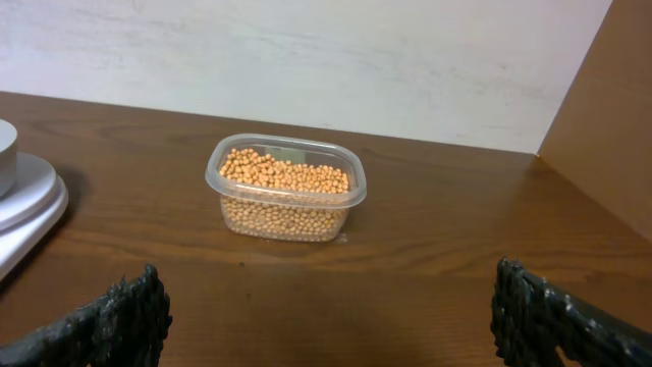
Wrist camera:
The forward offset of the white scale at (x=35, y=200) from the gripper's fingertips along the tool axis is 183 mm.
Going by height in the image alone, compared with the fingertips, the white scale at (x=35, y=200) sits higher.
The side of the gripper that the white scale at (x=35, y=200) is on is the left.
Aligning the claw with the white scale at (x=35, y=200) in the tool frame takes 256 mm left and 64 mm down.
